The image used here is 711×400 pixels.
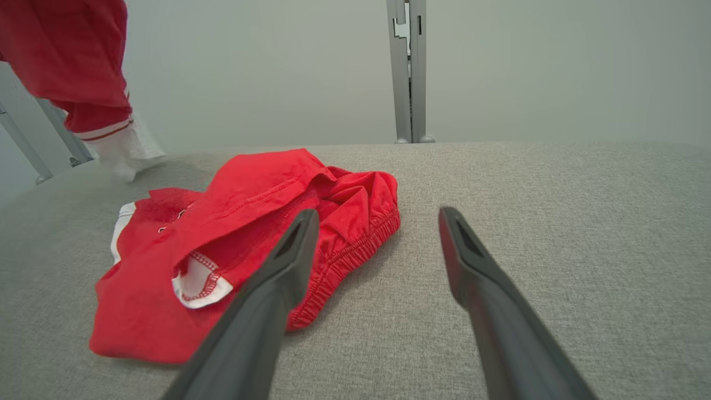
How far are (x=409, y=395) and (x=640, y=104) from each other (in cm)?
62.0

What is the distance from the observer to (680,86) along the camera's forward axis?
44.8cm

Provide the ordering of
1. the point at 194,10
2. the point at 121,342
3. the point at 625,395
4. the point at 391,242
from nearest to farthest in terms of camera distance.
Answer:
the point at 625,395 < the point at 121,342 < the point at 391,242 < the point at 194,10

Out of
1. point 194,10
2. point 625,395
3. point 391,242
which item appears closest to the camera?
point 625,395

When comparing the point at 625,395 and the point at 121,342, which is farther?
the point at 121,342

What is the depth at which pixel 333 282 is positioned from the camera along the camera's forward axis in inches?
7.56

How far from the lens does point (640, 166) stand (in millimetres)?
288

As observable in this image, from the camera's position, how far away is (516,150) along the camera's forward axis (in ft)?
1.142

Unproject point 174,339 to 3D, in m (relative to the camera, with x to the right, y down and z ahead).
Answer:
(-0.101, 0.078, 0.175)

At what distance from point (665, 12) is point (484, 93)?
27.8 centimetres

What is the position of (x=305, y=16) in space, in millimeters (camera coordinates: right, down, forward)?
(-93, -346, 565)

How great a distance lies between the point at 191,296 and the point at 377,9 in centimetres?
55.8

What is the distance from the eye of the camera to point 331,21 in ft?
1.849

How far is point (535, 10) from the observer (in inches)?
18.07

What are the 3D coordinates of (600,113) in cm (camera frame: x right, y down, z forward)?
(43.2, -15.2, 50.9)

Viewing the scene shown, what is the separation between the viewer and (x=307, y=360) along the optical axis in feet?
0.571

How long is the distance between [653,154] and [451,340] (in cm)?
32.5

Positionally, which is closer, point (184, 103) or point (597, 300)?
point (597, 300)

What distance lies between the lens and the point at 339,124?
2.210 feet

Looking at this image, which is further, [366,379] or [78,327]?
[78,327]

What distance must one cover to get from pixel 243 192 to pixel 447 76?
0.491 meters

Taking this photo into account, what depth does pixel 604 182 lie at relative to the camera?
0.273m

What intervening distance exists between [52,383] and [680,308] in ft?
1.255
